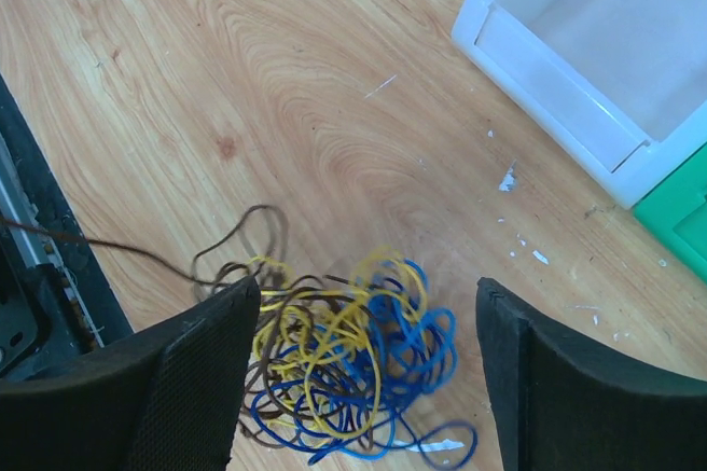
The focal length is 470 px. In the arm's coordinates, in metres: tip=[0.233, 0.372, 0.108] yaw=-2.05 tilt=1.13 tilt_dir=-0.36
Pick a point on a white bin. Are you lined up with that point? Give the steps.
White bin: pixel (634, 56)
Spot straight below the gripper: (421, 310)
Error right in the image ~ 0.113 m
Error up in the image ~ 0.125 m
Image right, in the arm's axes = (cos(yaw), sin(yaw)) = (cos(-2.05), sin(-2.05)) = (-0.461, -0.887)
Image up, in the arm's axes = (-sin(yaw), cos(yaw)) = (0.887, -0.461)
Move = error right * image right + error up * image up = 0.113 * (-0.461, -0.887) + 0.125 * (0.887, -0.461) = (0.059, -0.158) m
New position = tip + move = (0.233, 0.372) + (0.059, -0.158) = (0.292, 0.214) m
Length of the move = sqrt(0.059**2 + (-0.158)**2) = 0.169 m
Lined up (within 0.02 m)? 0.169 >= 0.02, so no
